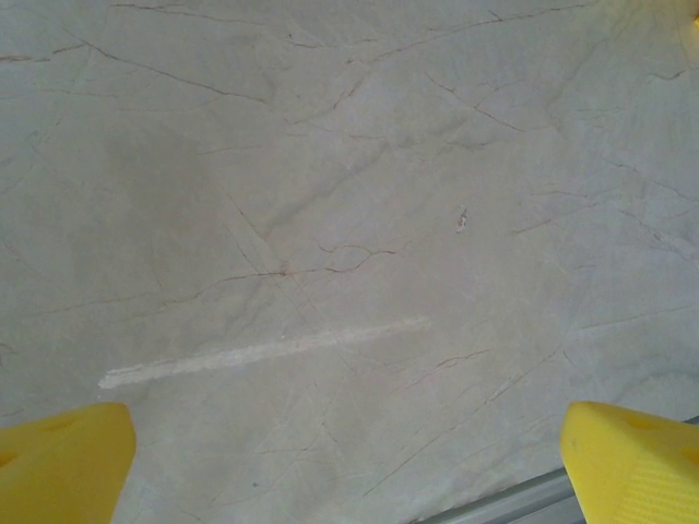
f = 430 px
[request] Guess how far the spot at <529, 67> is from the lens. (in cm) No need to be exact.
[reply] 20 cm
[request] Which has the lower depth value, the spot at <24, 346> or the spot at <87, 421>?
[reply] the spot at <87, 421>
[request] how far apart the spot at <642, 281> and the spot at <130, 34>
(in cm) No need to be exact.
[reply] 30 cm
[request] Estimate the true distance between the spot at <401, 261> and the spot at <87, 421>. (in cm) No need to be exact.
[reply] 14 cm
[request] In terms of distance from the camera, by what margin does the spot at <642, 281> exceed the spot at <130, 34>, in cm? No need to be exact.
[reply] 12 cm
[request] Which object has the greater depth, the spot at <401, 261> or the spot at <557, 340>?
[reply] the spot at <557, 340>
